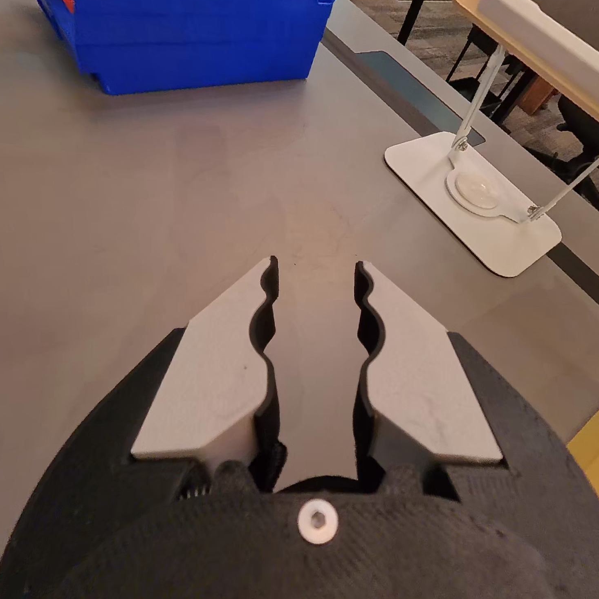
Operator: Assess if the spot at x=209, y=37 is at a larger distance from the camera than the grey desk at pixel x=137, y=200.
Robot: Yes.
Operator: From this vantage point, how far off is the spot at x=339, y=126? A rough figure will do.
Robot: 0.43 metres.
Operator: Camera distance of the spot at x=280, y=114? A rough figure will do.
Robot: 0.42 metres.
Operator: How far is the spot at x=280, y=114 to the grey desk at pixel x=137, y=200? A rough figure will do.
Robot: 0.22 metres.
